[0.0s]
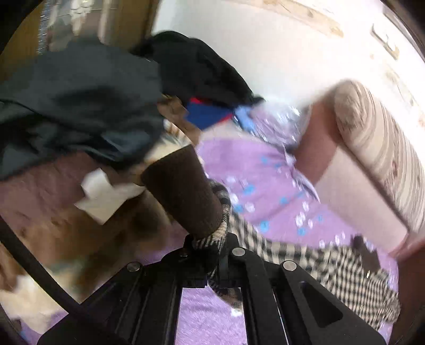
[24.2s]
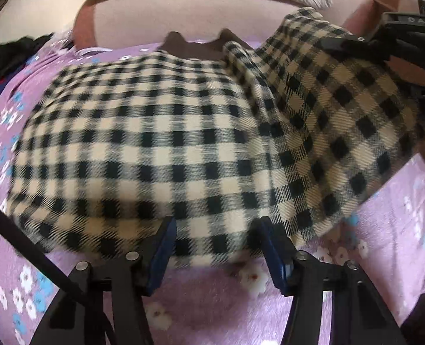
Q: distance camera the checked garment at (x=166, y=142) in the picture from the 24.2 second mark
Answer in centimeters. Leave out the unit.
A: 13.6
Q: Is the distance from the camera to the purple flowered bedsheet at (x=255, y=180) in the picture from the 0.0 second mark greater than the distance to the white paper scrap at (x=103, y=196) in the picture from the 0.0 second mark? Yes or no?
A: Yes
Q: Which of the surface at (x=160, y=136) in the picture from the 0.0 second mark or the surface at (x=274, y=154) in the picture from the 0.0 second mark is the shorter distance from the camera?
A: surface at (x=160, y=136) in the picture from the 0.0 second mark
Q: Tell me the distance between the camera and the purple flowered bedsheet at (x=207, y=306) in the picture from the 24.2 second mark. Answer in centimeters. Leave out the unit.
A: 10.2
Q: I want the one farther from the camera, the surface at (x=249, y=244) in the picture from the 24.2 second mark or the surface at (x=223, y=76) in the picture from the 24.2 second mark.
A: surface at (x=223, y=76) in the picture from the 24.2 second mark
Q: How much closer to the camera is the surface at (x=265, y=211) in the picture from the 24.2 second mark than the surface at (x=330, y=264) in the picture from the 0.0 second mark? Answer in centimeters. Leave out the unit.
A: 11.4
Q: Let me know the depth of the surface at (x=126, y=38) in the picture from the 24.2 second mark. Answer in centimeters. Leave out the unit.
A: 34.4
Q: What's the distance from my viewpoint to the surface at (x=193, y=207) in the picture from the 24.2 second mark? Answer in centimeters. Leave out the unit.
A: 12.5
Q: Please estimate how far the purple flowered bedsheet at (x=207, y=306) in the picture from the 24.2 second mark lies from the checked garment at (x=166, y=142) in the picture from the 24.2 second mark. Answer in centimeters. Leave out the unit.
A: 12.7
